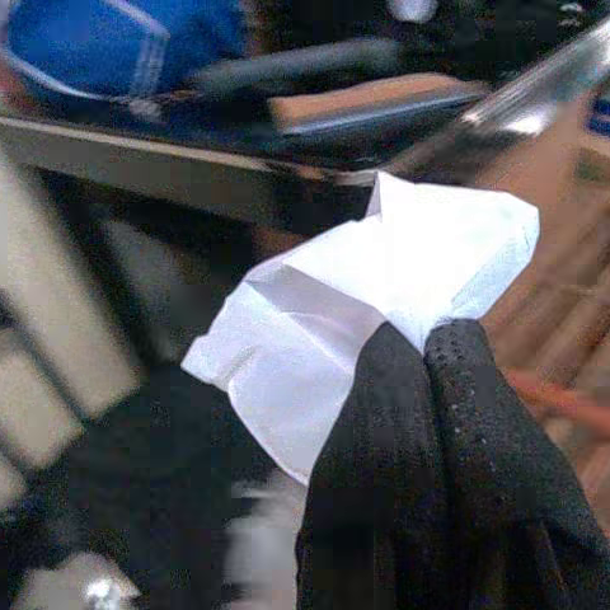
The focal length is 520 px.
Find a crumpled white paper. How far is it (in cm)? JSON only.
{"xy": [374, 299], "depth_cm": 9.1}
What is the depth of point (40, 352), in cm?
86.3
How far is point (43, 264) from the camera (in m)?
0.85
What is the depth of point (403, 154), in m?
0.37
